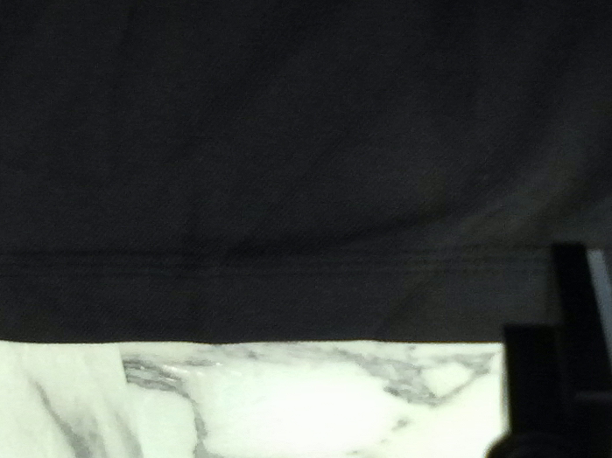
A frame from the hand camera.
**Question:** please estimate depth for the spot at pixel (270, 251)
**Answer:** 23 centimeters.

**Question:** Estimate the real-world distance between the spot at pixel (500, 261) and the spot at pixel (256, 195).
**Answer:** 6 centimeters.

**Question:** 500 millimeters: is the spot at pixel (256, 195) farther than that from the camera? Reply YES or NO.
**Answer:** NO.

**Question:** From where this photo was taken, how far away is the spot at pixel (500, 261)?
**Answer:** 21 centimeters.

